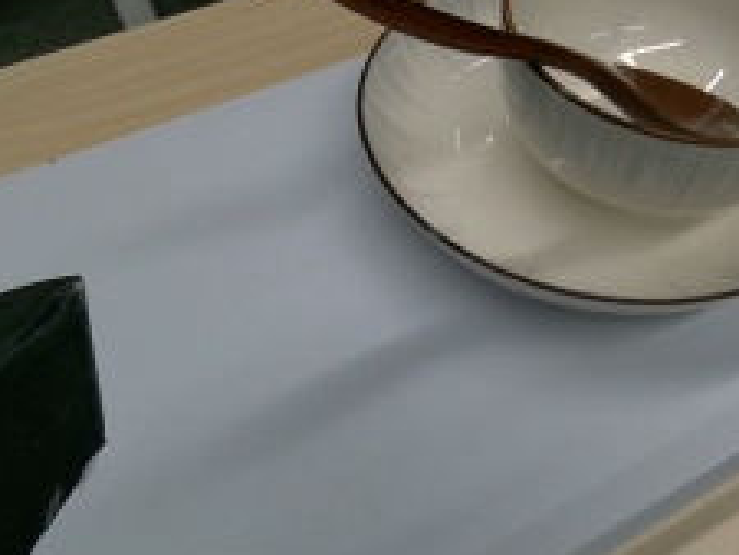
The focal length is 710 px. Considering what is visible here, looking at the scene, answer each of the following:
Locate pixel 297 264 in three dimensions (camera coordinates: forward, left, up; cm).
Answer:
(24.9, 2.5, 0.4)

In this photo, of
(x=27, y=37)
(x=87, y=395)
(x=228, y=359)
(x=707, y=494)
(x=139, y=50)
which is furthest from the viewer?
(x=27, y=37)

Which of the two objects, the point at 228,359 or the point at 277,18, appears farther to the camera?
the point at 277,18

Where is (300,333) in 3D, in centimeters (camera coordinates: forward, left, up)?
(23.0, 2.2, -1.8)

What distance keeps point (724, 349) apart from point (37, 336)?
8.36 inches

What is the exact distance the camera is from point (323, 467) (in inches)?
7.99

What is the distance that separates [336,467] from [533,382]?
0.066 meters

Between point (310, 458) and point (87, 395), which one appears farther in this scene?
point (310, 458)

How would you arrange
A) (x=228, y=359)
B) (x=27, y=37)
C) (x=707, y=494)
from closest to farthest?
1. (x=707, y=494)
2. (x=228, y=359)
3. (x=27, y=37)

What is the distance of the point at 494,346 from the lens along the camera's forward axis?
22.8 cm

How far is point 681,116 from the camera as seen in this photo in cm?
24.4

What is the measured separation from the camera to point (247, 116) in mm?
301

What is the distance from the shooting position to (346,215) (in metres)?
0.264

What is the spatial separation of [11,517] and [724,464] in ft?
0.641

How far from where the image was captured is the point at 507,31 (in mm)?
210

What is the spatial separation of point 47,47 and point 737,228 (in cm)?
138.4

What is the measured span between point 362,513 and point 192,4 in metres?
1.397

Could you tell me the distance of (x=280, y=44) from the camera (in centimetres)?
36.8

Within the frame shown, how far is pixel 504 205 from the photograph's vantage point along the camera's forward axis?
26.2 cm

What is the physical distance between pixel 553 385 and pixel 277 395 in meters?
0.085

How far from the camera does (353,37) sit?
1.211 ft

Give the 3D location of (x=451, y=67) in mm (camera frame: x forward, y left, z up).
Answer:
(300, -35, 88)

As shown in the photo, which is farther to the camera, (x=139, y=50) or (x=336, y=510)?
(x=139, y=50)
